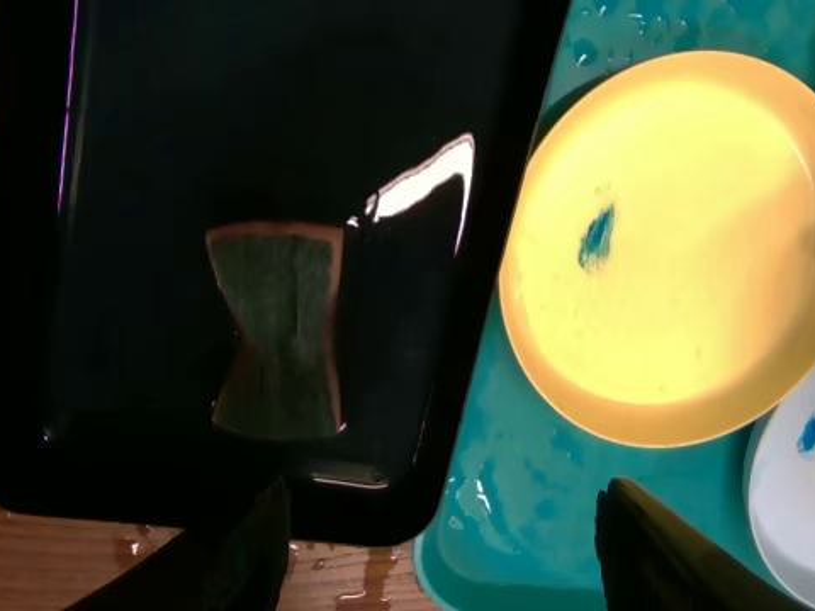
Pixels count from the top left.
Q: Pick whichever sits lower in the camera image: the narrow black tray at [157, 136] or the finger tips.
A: the finger tips
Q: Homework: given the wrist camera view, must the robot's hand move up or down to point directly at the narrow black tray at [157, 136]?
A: up
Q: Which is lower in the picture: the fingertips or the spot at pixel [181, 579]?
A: the spot at pixel [181, 579]
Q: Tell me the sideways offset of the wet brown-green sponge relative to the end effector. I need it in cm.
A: 7.0 cm to the left
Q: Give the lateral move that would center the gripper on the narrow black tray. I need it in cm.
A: 11.9 cm to the left
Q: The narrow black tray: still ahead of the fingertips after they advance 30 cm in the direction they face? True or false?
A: false
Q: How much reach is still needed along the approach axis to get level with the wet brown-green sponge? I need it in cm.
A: 13.0 cm
